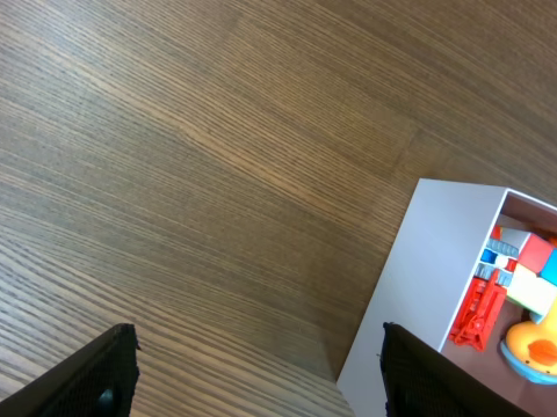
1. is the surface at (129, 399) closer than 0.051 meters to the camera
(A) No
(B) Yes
A
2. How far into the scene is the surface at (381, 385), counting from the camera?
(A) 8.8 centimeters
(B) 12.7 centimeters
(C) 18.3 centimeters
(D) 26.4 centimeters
D
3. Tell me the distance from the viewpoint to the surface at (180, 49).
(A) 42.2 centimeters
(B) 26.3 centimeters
B
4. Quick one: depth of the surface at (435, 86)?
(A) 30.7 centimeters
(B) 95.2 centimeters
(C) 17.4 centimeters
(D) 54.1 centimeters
A
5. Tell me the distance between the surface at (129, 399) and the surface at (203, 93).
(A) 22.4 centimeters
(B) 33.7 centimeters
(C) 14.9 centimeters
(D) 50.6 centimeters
A
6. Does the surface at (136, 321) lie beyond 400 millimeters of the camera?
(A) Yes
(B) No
B
